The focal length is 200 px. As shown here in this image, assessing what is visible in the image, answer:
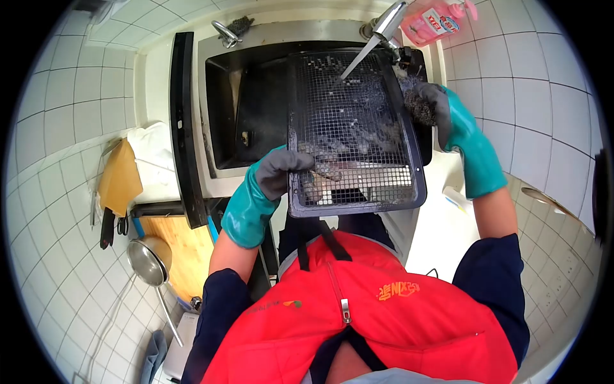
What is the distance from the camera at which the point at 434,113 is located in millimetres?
294

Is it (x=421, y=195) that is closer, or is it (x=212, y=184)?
(x=421, y=195)

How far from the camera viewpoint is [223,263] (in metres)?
0.34

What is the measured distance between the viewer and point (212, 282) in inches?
12.55

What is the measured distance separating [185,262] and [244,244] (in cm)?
44.4

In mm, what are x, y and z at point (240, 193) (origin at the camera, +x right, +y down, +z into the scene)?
(-144, -11, 404)

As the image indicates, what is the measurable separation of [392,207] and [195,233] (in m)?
0.56

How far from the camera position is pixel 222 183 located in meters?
0.55

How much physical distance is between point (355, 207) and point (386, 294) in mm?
164

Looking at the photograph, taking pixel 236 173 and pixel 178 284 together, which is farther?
pixel 178 284

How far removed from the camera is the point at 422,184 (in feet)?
1.09

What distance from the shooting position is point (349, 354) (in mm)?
166

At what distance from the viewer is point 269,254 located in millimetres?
1178

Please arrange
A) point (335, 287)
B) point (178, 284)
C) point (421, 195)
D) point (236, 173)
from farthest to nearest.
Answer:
1. point (178, 284)
2. point (236, 173)
3. point (421, 195)
4. point (335, 287)

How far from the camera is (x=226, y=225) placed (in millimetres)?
372

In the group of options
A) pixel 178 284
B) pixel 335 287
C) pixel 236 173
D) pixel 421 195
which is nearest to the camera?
pixel 335 287

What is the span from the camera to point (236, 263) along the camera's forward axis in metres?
0.35

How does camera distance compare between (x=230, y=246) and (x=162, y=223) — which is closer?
(x=230, y=246)

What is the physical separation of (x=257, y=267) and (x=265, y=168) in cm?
89.8

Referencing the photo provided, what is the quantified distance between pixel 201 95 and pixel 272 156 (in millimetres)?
322

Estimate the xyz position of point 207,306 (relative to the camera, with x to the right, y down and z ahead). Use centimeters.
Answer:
(-16.6, 17.8, 25.8)

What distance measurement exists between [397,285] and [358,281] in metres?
0.06

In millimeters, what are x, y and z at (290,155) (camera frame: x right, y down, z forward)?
(-31, -79, 354)
